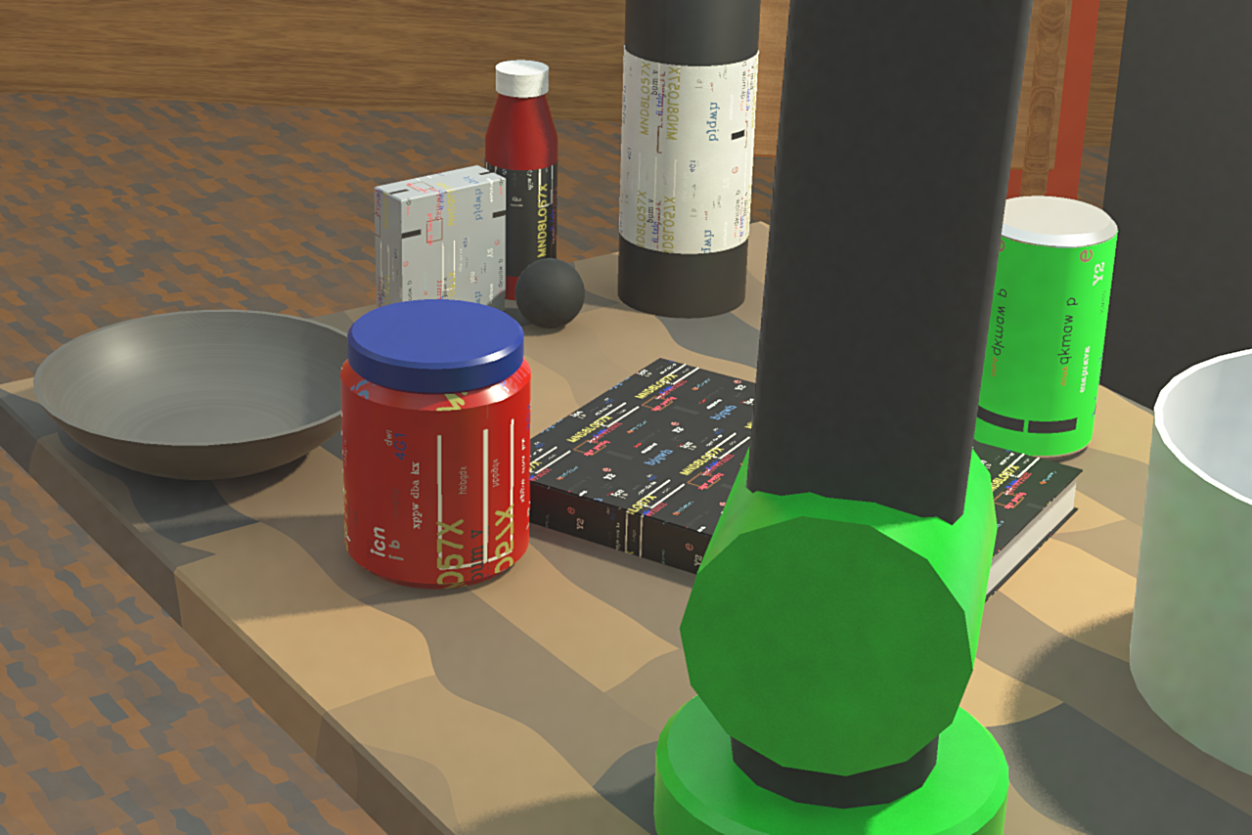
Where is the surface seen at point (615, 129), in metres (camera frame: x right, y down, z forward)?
(-0.020, -0.564, 4.548)

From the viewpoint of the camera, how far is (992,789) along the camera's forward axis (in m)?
0.844

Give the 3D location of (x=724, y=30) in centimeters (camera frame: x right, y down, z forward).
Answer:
(5.4, -21.3, 127.6)

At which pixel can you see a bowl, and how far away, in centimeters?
(199,391), 121.2 centimeters

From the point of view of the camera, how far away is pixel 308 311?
3647mm

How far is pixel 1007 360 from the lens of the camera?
1160 mm

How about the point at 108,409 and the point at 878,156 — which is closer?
the point at 878,156

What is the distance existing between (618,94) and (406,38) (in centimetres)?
43.0

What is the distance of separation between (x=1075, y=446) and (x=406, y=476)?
0.365 metres

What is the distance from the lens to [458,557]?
3.380 ft

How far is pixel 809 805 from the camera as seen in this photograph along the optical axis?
0.832 m

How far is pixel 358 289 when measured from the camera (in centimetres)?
373.6

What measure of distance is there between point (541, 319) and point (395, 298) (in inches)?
3.24

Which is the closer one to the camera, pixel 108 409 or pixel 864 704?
pixel 864 704

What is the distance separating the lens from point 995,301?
3.789 feet

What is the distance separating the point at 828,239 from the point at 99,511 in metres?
0.501

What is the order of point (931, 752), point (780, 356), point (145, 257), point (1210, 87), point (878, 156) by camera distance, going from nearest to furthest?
1. point (878, 156)
2. point (780, 356)
3. point (931, 752)
4. point (1210, 87)
5. point (145, 257)

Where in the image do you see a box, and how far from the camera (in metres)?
(441,239), 1.292 metres

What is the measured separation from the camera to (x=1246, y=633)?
90.1 centimetres
